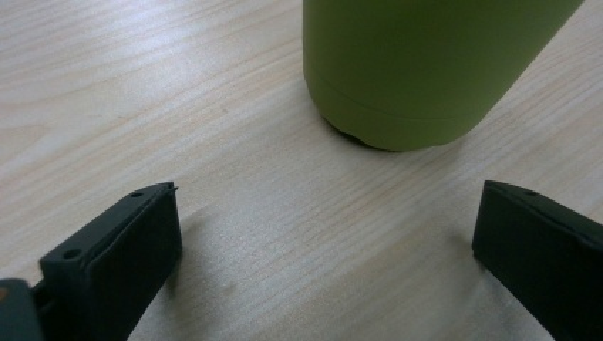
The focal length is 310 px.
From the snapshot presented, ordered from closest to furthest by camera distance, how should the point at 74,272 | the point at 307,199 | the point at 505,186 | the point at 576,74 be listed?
the point at 74,272 → the point at 505,186 → the point at 307,199 → the point at 576,74

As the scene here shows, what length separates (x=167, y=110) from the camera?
123 millimetres

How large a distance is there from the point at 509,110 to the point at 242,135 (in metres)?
0.108

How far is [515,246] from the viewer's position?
72 millimetres

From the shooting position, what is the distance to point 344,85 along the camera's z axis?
92 mm

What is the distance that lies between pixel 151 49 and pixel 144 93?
0.085ft

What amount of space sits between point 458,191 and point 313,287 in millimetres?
60

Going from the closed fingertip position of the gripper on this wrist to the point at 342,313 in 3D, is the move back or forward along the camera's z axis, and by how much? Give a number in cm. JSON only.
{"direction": "back", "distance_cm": 2.4}

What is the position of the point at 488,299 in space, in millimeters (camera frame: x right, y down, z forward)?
(56, 38, 92)

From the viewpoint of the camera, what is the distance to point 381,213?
0.340 feet

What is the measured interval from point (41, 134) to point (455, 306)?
156mm

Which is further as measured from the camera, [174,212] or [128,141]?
[128,141]

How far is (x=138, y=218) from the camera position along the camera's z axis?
65 mm

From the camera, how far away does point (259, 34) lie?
5.64 inches

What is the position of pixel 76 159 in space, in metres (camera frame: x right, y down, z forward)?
(-0.082, -0.004, 0.112)

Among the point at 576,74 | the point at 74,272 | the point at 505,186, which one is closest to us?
the point at 74,272

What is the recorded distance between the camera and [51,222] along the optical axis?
10.1 cm

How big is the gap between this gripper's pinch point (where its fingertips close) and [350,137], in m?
0.023

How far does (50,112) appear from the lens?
12.1cm

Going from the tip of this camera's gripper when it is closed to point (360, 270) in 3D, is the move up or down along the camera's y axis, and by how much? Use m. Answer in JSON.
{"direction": "down", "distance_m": 0.023}

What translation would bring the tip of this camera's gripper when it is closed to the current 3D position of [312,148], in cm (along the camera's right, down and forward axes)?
(-0.6, -1.6, 0.1)

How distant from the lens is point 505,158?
0.373 feet

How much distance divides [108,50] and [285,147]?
9.5 centimetres

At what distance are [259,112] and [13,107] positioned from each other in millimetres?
98

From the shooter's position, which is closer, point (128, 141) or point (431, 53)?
point (431, 53)

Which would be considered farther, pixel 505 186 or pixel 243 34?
pixel 243 34

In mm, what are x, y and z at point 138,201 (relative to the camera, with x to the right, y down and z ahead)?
(-37, 7, 70)
